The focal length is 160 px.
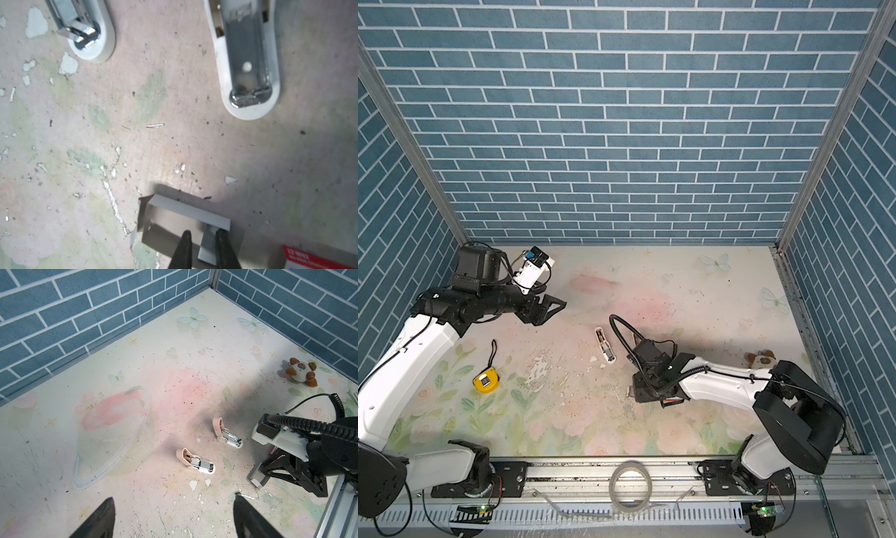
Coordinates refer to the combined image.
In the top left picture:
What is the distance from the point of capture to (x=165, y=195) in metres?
0.11

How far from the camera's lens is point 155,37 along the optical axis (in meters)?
0.10

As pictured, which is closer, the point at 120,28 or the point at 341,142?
the point at 341,142

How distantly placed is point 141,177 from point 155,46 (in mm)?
77

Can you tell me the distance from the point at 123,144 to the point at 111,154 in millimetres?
12

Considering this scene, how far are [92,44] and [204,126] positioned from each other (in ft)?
0.26

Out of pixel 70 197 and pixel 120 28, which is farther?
pixel 70 197

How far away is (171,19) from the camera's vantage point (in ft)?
0.31

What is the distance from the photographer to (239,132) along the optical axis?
0.286 feet

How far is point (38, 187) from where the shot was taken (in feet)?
0.50

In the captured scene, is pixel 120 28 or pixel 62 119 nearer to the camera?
pixel 120 28

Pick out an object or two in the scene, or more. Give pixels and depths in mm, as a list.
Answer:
- staples (208, 247): 86 mm
- red-and-white box (330, 267): 69 mm
- open white cardboard tray (186, 212): 97 mm

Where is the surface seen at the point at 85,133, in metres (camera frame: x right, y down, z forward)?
(-0.065, 0.000, 0.127)

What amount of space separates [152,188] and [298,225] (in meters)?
0.09

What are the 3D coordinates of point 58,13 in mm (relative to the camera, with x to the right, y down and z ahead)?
(-62, -59, 101)

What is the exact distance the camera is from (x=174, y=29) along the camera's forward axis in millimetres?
95

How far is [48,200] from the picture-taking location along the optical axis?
0.15 meters

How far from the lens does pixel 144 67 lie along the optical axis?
10.4cm
